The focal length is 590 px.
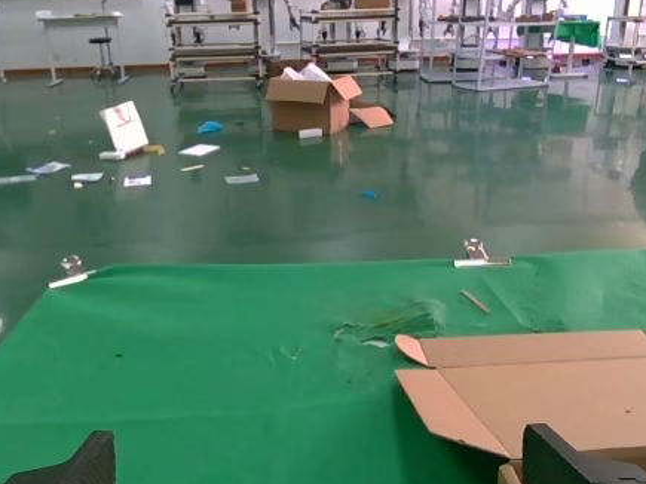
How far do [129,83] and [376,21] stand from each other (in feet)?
8.052

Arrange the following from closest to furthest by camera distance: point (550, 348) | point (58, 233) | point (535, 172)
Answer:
point (550, 348), point (58, 233), point (535, 172)

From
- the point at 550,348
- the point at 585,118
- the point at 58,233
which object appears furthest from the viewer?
the point at 585,118

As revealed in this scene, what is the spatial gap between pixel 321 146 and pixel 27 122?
2.346 metres

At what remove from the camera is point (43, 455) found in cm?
49.5

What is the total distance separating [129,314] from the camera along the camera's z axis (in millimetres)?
698

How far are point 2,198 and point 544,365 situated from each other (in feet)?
9.981

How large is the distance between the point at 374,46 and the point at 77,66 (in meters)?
2.995

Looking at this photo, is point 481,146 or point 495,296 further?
point 481,146

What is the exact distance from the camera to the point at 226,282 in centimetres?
76.4

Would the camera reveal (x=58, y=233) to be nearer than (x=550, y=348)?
No

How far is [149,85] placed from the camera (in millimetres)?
5425

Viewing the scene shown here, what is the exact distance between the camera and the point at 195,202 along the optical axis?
297.3 cm

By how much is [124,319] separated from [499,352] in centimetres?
42.4

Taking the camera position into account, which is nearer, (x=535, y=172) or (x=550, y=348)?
(x=550, y=348)

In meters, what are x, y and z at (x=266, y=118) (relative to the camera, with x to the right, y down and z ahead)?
(-0.445, -0.976, 4.522)

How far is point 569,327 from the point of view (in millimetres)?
654

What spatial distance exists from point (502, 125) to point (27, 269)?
332.5cm

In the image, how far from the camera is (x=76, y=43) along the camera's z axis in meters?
5.541

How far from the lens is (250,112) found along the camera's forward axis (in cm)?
475.3

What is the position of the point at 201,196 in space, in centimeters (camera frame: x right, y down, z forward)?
(-64.3, -24.0, 304.6)

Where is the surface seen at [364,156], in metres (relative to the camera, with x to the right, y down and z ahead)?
(0.256, -0.533, 3.614)

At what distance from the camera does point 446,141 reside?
3.845 meters
